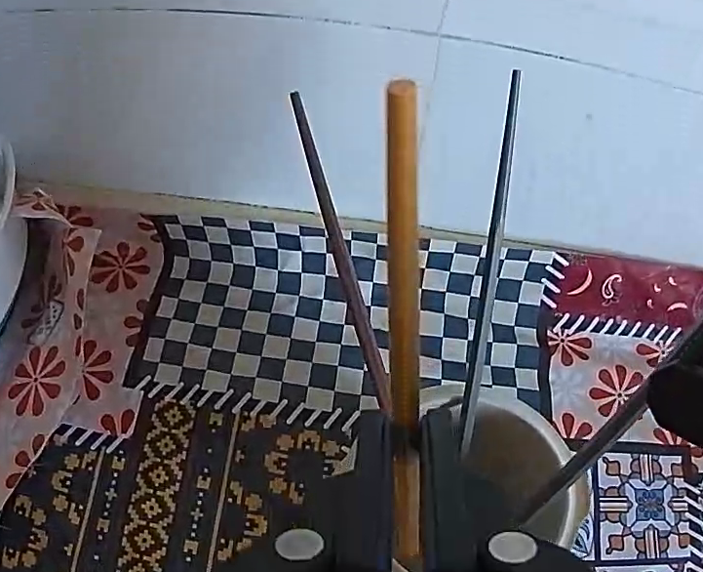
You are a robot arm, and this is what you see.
[INFO] depth at pixel (622, 529): 29cm
[INFO] pixel (600, 46) range from camera: 24cm
[INFO] depth at pixel (44, 527): 28cm
[INFO] depth order pixel (426, 253) vs pixel (77, 482) - farther: pixel (426, 253)
[INFO] pixel (64, 245) z distance from camera: 29cm
